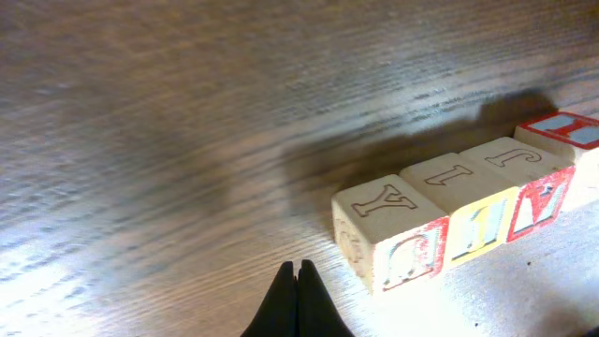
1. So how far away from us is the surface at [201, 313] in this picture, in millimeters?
About 123 millimeters.
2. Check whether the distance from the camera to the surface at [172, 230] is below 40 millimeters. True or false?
False.
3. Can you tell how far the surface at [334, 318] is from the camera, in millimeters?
About 62 millimeters.
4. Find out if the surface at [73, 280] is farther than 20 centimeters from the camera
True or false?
False.
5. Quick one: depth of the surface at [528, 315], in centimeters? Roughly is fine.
About 25 centimeters.
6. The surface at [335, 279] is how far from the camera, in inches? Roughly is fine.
About 6 inches.
